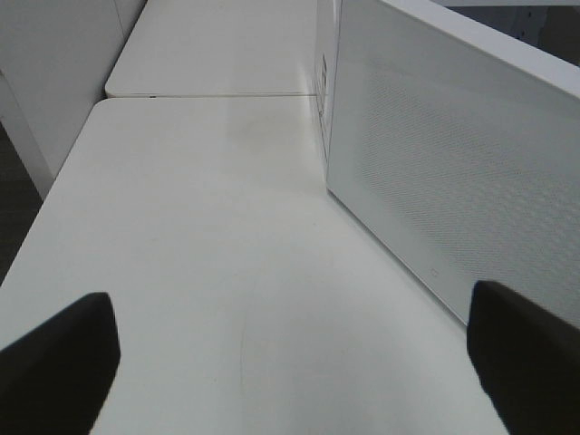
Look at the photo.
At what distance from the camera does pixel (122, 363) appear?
41.1 cm.
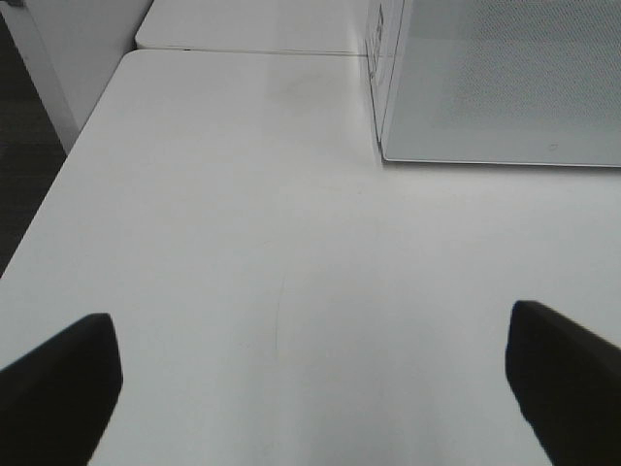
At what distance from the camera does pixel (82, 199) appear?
49.6 cm.
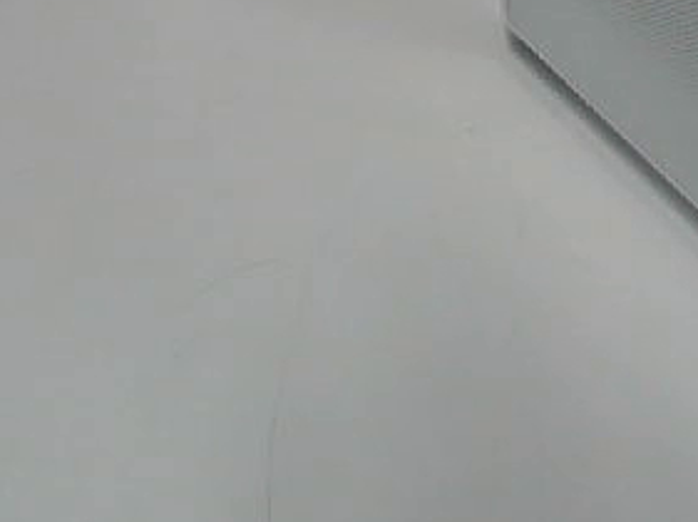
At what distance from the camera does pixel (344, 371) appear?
44.3 cm.
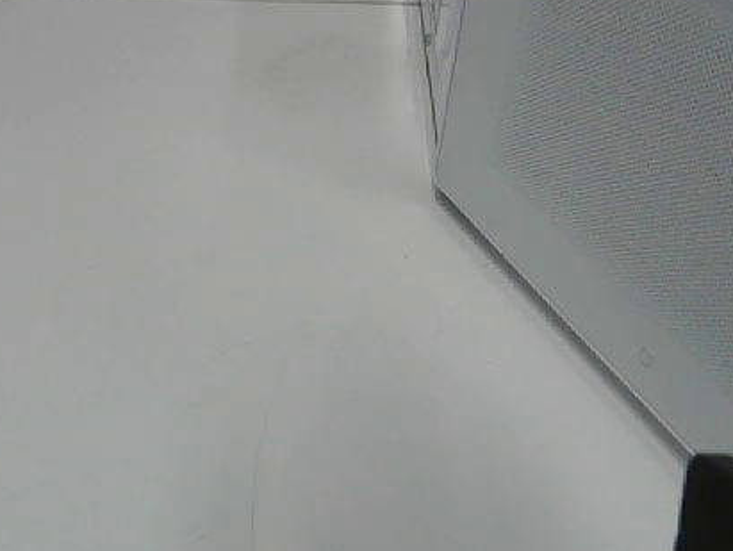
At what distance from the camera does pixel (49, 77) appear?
61.3 cm.
